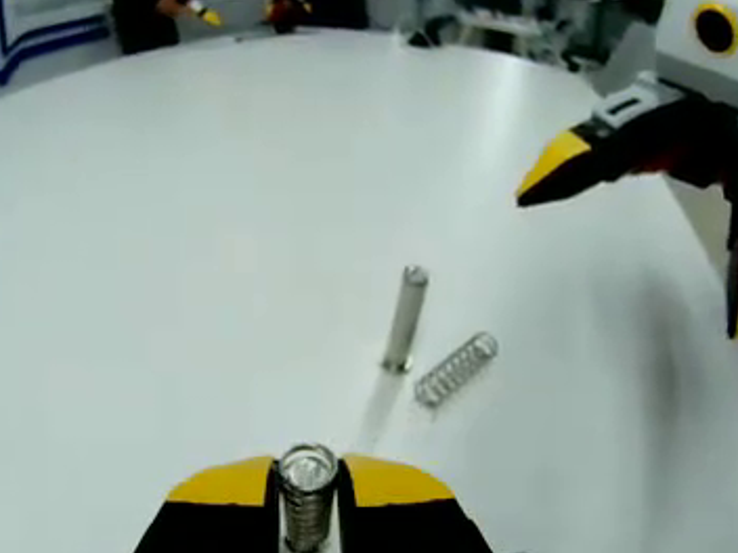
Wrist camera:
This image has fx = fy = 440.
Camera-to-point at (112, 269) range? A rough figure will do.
10 inches or so.
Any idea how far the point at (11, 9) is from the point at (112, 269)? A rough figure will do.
81 inches or so.
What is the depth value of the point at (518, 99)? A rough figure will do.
Its depth is about 31 inches.
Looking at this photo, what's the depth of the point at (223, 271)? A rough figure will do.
Maybe 10 inches.
